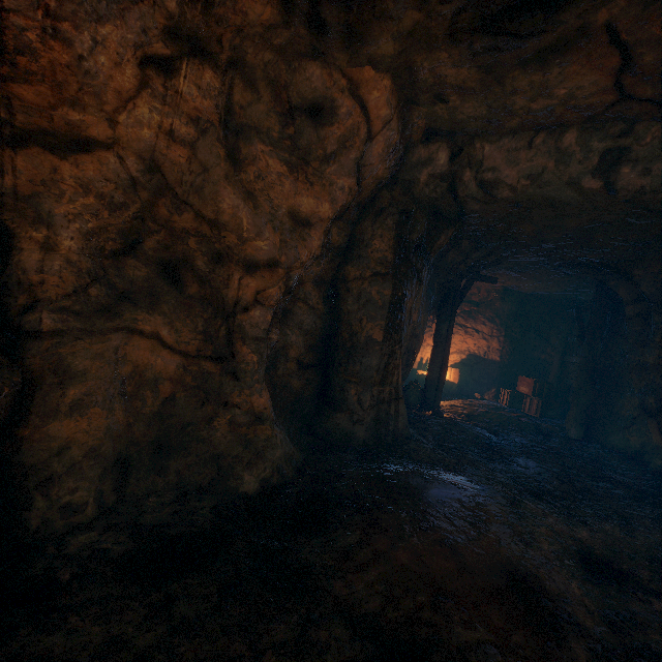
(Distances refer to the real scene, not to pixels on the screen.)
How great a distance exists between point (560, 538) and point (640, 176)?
4.78m

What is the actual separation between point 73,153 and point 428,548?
188 inches

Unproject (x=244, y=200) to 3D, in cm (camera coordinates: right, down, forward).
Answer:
(-98, -148, 375)

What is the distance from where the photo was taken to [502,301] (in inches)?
516

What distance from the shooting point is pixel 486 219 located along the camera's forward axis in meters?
6.37

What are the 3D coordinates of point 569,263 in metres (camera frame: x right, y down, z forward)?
(5.94, -1.69, 8.25)

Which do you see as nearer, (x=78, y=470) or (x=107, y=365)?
(x=78, y=470)

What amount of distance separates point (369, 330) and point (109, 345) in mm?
3825

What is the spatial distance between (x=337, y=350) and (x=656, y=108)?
17.1ft

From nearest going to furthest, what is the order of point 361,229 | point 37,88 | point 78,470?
point 37,88
point 78,470
point 361,229

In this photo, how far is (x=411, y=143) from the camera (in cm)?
531

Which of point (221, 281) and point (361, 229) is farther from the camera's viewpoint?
point (361, 229)

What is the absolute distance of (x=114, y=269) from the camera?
12.6ft

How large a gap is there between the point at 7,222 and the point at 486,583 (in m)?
5.39

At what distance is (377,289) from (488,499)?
138 inches

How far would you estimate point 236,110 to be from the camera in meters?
3.84

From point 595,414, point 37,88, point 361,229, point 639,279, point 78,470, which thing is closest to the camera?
point 37,88

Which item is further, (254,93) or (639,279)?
(639,279)

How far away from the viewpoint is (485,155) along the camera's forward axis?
16.5 ft

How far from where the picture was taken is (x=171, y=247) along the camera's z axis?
4086 millimetres

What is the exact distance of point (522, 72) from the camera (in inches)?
147

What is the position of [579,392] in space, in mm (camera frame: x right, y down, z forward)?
(7122, 1762, 9477)

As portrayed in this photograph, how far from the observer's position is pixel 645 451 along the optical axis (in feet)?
25.9
